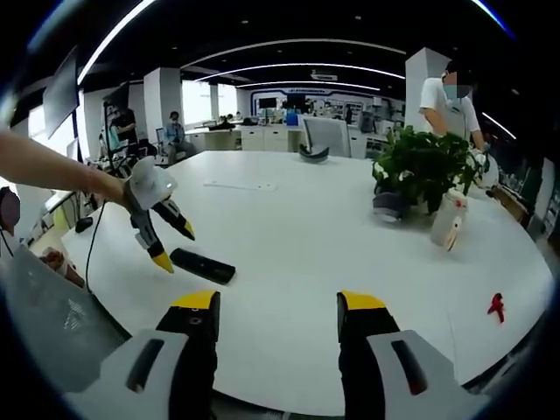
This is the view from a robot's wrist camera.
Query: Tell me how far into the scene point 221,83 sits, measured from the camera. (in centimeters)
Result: 490.6 centimeters
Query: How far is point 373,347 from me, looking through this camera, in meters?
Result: 0.049 meters
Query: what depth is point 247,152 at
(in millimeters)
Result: 1191 millimeters
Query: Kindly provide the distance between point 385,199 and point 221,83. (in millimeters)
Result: 6511 millimeters
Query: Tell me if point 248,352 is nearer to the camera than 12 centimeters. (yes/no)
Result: No
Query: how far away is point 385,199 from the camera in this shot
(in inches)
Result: 17.2 inches
